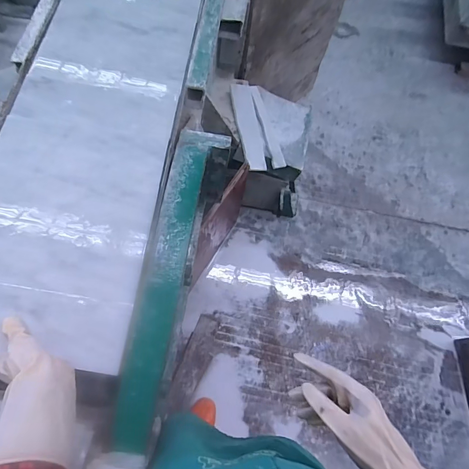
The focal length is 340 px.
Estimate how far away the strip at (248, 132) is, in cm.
106.3
